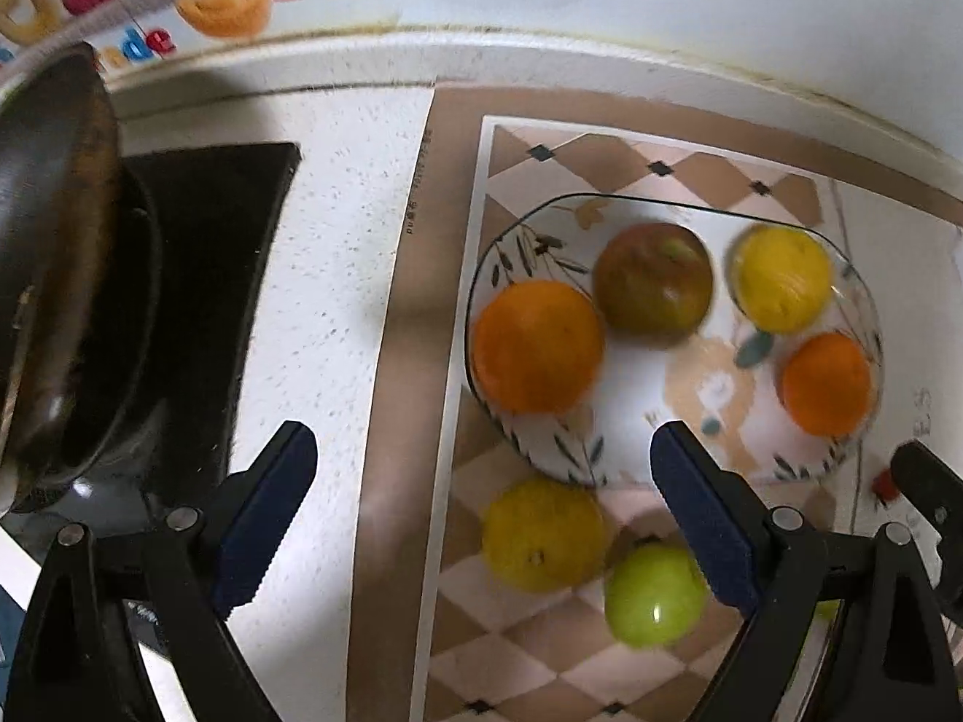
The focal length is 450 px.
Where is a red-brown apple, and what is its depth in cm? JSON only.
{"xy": [654, 277], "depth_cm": 19.2}
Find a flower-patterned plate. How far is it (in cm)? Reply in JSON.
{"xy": [630, 386], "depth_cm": 23.2}
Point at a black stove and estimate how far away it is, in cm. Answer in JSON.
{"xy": [216, 256], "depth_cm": 26.7}
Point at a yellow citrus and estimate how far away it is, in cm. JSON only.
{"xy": [780, 277], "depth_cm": 19.4}
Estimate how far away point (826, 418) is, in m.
0.183
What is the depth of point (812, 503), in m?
0.210
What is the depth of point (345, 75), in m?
0.298
